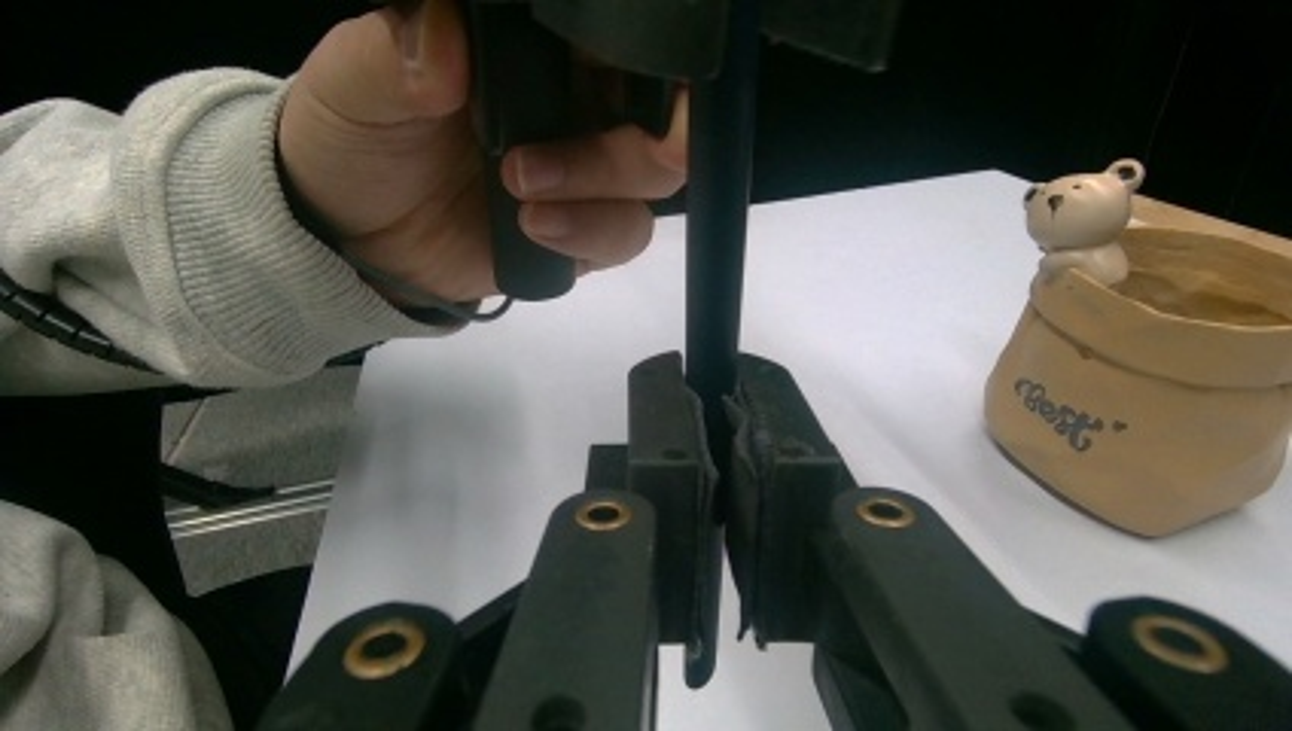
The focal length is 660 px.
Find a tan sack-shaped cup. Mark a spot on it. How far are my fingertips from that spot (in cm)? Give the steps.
Where the fingertips would meet: at (697, 404), depth ~ 11.2 cm
Tan sack-shaped cup: at (1141, 373), depth ~ 18.8 cm
Ahead = object depth - fingertip depth = 18.8 - 11.2 = 7.6 cm
Right of the fingertips ~ 13.3 cm
Down from the fingertips ~ -0.4 cm
Straight-line distance = sqrt(ahead**2 + right**2 + down**2) = sqrt(7.6**2 + 13.3**2 + (-0.4)**2) = 15.3 cm
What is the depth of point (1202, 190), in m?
1.191
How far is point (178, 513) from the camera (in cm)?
129.5
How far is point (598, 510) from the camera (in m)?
0.074
